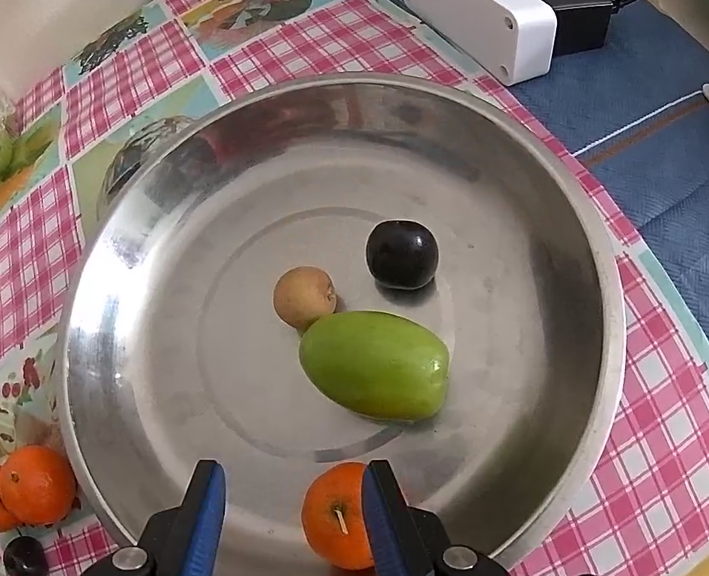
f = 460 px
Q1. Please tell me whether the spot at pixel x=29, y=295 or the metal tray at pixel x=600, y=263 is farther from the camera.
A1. spot at pixel x=29, y=295

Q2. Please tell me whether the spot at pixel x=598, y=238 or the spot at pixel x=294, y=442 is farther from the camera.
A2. spot at pixel x=294, y=442

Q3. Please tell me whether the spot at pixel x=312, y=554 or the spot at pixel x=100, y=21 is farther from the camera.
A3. spot at pixel x=100, y=21

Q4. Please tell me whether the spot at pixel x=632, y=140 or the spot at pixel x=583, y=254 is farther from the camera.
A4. spot at pixel x=632, y=140

